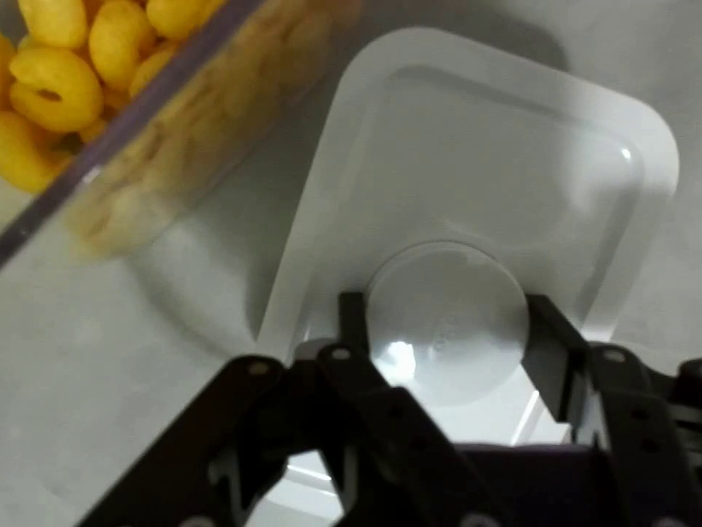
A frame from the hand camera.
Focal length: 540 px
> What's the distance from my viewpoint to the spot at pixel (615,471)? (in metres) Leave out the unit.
0.081
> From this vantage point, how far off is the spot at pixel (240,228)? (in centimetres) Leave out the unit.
24.5
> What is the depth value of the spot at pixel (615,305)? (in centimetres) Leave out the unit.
18.1
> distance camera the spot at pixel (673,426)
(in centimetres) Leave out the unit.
9.3
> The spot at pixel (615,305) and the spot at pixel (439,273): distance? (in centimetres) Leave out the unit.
6.5
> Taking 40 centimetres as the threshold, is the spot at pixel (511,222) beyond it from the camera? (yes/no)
no
